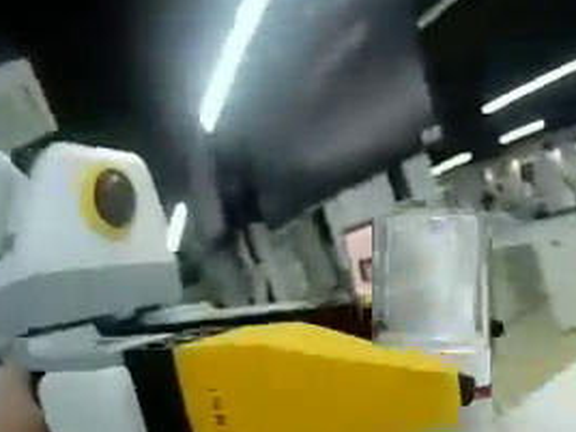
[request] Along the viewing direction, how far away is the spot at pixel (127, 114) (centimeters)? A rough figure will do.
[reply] The camera is 324 centimeters from the spot at pixel (127, 114).
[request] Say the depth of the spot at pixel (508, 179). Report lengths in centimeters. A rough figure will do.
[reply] Around 499 centimeters.
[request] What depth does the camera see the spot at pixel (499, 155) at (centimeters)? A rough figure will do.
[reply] The depth is 518 centimeters.
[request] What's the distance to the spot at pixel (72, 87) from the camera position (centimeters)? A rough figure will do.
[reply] Maybe 275 centimeters.
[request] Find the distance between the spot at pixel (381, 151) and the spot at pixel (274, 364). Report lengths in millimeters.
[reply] They're about 570 millimeters apart.
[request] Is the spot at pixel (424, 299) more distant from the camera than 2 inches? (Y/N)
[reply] Y.
